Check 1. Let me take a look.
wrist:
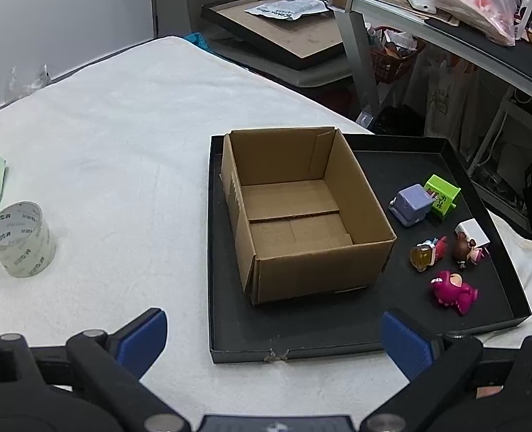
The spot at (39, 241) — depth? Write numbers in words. Three hundred eighty-nine millimetres
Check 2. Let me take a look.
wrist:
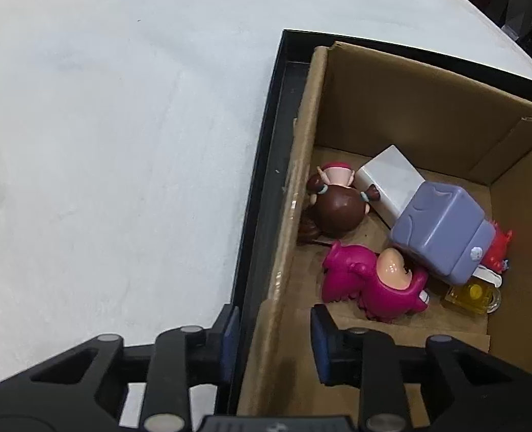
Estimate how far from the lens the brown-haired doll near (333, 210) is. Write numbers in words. Two hundred millimetres
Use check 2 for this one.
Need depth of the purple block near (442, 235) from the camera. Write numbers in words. One hundred seventy-one millimetres
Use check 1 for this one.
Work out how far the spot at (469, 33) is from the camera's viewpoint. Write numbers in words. Four hundred eighty-six millimetres
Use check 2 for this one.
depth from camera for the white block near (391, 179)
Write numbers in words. Two hundred fourteen millimetres
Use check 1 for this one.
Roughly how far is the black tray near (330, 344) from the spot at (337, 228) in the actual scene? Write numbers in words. One hundred fifty-three millimetres
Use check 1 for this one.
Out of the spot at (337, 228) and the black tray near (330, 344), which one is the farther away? The spot at (337, 228)
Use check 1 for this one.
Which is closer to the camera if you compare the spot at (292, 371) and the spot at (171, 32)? The spot at (292, 371)
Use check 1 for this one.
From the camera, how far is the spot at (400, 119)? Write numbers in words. Nine hundred eighty-three millimetres
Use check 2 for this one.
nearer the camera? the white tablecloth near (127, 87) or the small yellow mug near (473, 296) The small yellow mug
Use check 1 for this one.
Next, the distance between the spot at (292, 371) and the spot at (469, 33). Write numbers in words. Five hundred fifty millimetres
